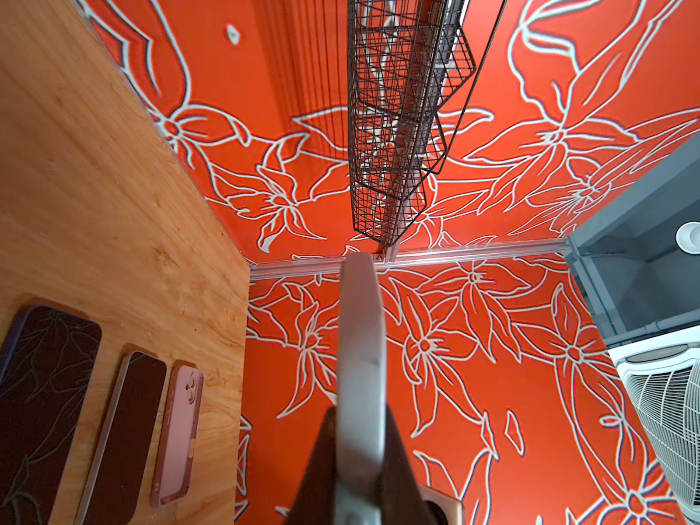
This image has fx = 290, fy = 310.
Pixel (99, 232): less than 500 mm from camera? Yes
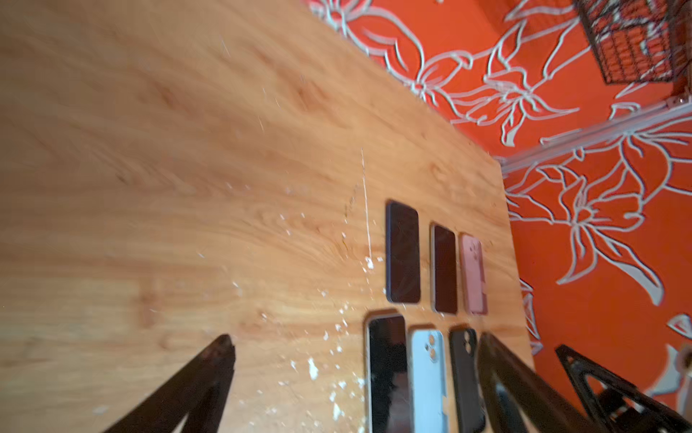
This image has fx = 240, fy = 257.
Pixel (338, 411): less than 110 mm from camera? No
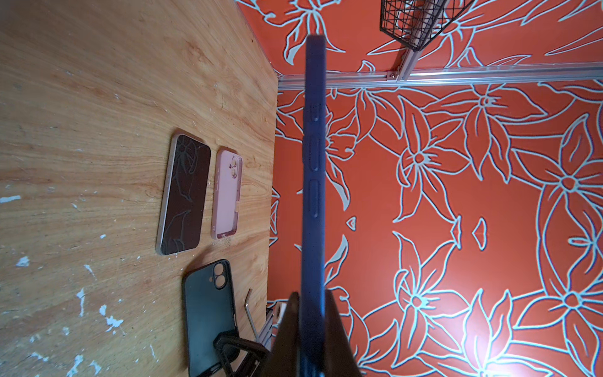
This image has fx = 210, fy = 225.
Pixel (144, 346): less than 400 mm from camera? Yes
